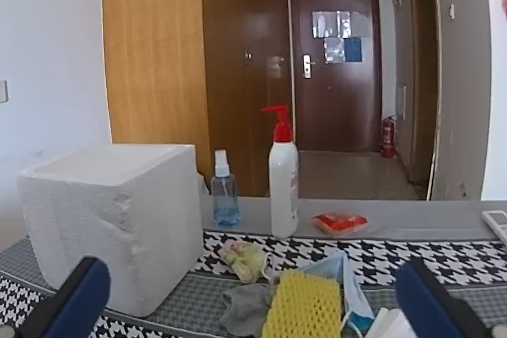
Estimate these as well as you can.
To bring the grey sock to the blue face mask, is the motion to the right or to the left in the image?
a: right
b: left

a

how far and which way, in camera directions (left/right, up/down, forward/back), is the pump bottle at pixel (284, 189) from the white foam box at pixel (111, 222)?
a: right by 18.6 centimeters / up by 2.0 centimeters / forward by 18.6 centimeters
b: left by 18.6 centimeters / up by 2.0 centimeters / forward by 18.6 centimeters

a

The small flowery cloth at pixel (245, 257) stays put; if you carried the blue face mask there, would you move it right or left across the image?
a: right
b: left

b

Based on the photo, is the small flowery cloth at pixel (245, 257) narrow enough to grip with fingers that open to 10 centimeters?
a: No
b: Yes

b

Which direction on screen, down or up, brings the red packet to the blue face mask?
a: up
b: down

b

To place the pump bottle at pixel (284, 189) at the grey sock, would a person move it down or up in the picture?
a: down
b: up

a

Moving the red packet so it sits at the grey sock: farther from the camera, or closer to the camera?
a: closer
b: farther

a

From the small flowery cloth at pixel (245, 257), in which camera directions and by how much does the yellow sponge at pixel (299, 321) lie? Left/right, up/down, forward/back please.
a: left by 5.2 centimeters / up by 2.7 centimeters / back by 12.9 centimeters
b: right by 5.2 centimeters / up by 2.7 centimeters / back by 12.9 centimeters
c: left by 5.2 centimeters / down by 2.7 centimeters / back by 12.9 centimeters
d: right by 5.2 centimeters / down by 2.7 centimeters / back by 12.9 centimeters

d

